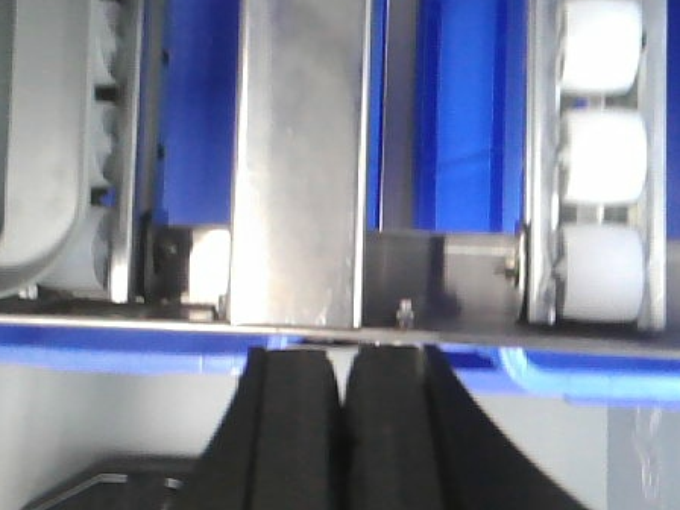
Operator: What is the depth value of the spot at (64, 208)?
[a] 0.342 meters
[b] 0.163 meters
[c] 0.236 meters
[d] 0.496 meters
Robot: [c]
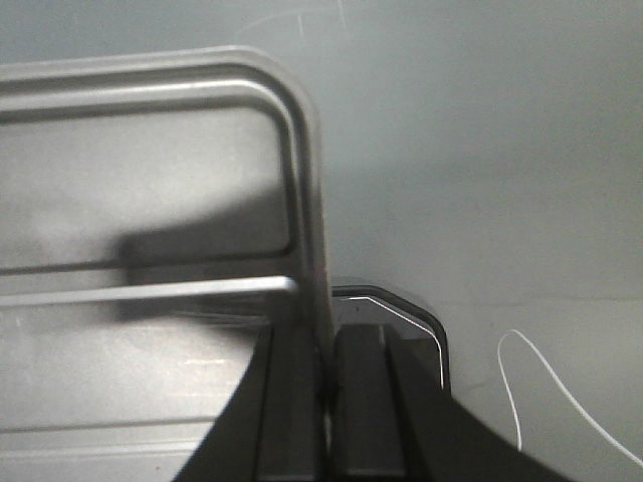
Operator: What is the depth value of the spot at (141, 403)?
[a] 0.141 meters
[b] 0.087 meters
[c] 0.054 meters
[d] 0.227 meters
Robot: [a]
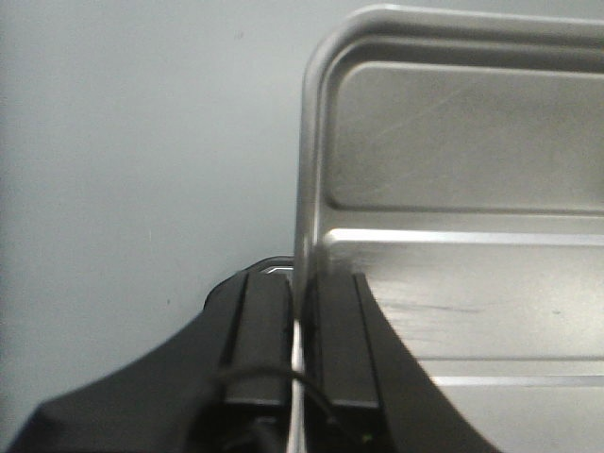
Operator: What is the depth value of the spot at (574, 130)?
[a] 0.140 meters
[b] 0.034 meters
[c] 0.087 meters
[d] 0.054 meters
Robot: [a]
